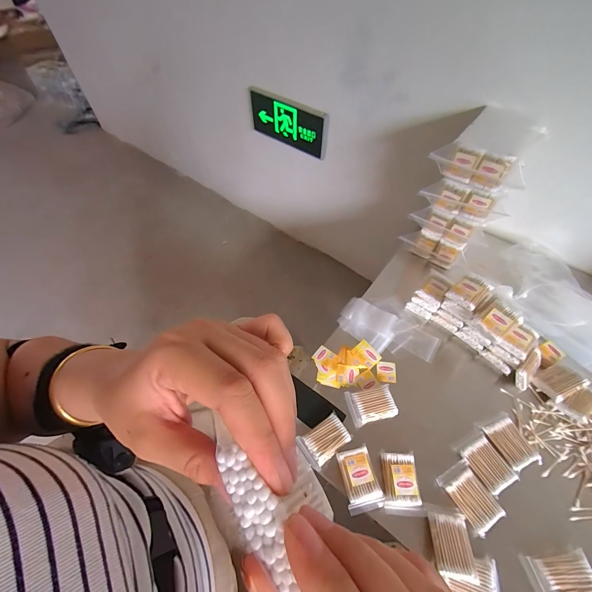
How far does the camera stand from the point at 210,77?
109.1 cm

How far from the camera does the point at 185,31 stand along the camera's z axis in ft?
2.841

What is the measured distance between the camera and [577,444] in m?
0.516

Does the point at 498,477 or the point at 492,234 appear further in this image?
the point at 492,234

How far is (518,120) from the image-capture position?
0.593m

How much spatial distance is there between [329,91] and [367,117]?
0.229 meters

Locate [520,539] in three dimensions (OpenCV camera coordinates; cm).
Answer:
(34.6, 37.6, 45.0)

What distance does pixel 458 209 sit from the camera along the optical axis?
64.2 centimetres

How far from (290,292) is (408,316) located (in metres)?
0.700

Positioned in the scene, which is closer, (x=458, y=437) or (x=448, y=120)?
(x=458, y=437)

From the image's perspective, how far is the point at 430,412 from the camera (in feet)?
1.891

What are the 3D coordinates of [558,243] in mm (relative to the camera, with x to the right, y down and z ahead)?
(702, -141, 781)

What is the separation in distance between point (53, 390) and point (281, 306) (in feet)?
3.551

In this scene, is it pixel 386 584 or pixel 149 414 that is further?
pixel 149 414

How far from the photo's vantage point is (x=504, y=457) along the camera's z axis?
50.2cm

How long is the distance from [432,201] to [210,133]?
45.86 inches

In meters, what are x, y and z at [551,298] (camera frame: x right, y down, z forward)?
(0.563, 0.005, 0.644)

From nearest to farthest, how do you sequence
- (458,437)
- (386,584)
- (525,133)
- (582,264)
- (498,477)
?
(386,584) < (498,477) < (458,437) < (525,133) < (582,264)

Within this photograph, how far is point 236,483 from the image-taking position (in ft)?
0.399

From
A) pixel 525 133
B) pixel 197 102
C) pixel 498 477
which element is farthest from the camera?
pixel 197 102

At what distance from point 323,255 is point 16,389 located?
3.942 feet

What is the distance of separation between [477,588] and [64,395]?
22.89 inches

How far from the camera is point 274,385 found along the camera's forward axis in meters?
0.142
